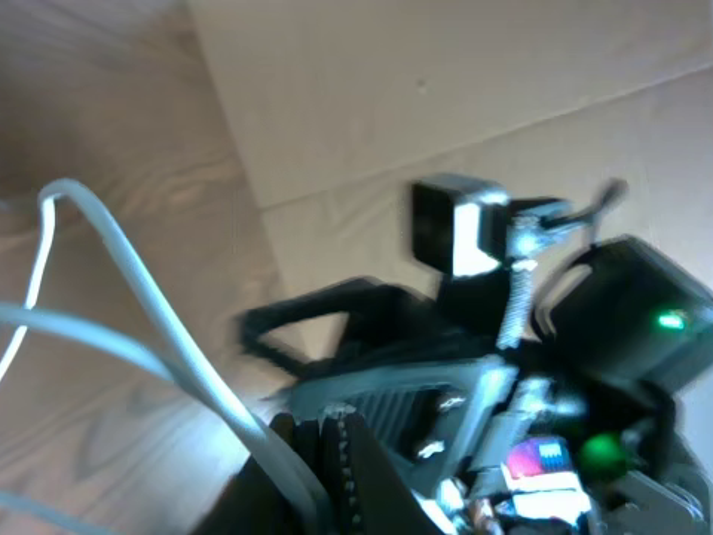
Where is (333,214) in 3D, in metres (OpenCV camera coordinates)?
(-0.045, -0.099, 0.912)

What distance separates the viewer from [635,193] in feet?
2.644

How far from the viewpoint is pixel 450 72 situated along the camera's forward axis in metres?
0.802

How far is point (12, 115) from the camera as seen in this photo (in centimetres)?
44.9

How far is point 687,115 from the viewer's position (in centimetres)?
76.1

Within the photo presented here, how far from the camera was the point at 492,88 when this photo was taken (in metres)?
0.799

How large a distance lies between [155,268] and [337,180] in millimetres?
398

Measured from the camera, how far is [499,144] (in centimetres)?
82.2

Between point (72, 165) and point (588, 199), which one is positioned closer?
point (72, 165)

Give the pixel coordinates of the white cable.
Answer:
(125, 259)

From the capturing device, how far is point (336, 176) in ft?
2.920

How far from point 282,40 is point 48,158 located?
496mm

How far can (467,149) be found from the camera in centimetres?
83.3

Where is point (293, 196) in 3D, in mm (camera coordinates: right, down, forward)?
(-122, -135, 919)

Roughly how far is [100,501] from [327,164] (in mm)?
636

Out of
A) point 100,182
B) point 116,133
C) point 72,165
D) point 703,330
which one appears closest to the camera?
point 703,330

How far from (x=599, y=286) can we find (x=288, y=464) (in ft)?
0.716

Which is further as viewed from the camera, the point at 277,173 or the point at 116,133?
the point at 277,173
